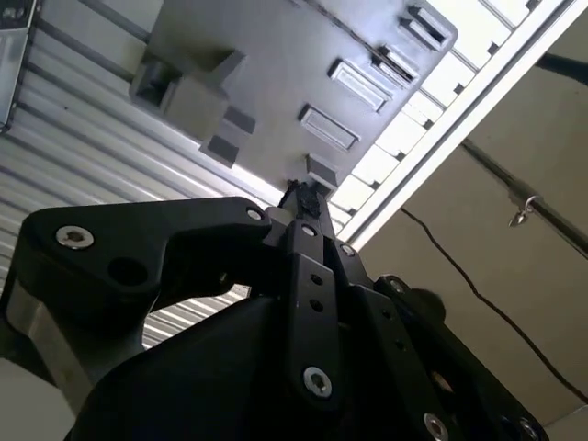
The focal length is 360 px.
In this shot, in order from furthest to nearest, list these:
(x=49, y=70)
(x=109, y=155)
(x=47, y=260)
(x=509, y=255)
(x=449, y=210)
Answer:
(x=509, y=255)
(x=449, y=210)
(x=109, y=155)
(x=49, y=70)
(x=47, y=260)

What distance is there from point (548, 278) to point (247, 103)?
1.677 metres

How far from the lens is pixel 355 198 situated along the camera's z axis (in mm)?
394

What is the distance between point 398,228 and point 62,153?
3.843 ft

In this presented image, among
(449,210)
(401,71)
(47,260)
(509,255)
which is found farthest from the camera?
(509,255)

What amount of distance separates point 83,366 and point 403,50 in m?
0.324

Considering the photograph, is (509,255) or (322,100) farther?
(509,255)

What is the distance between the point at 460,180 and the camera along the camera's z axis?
4.087 feet

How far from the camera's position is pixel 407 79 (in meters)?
0.301

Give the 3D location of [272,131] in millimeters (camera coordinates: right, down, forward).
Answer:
(-19, -84, 346)

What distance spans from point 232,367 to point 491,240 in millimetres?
1545

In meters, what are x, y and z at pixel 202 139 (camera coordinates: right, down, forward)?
(-0.052, -0.046, 0.209)

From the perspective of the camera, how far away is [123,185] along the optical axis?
0.382 m

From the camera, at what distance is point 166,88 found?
1.024ft

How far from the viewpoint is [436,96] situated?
335 mm

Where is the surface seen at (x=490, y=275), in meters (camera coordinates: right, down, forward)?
(0.820, 0.230, 1.501)

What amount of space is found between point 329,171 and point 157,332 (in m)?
0.333

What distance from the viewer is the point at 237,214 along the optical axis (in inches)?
4.08

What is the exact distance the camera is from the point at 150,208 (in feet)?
0.289

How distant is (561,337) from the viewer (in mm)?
1728

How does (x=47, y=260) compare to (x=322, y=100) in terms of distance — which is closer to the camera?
(x=47, y=260)

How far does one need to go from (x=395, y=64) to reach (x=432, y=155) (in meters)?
0.108

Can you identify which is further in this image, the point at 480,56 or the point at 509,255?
the point at 509,255
